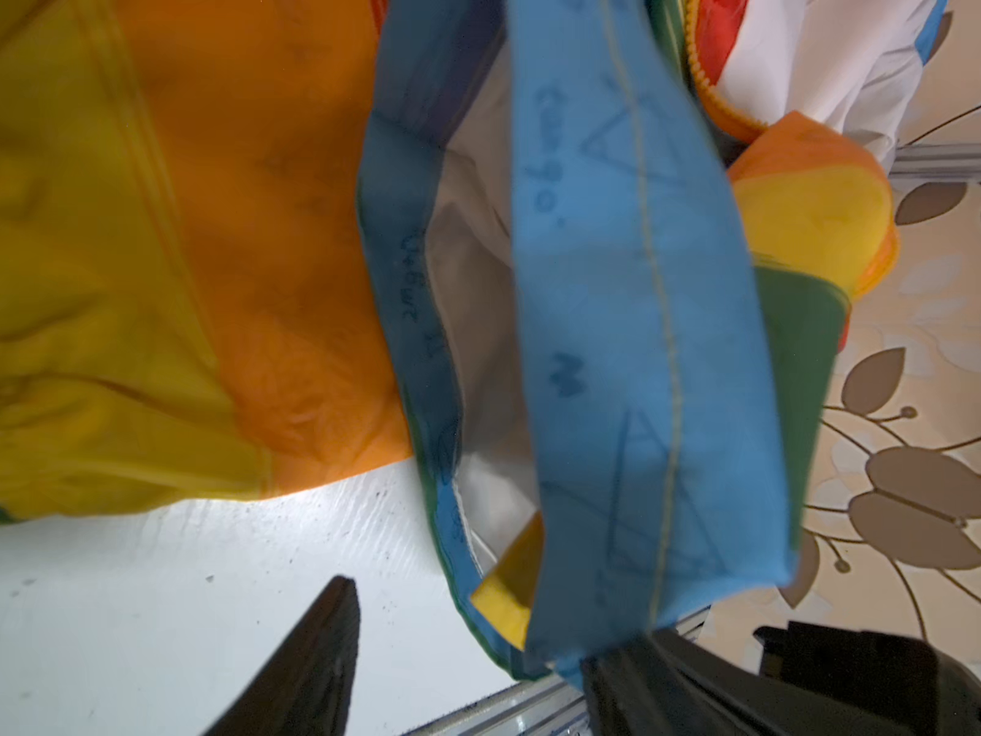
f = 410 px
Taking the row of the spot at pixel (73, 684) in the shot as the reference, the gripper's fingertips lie above it.
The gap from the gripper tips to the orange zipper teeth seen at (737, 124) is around 8.0 inches.
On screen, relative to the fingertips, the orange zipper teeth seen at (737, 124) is higher.
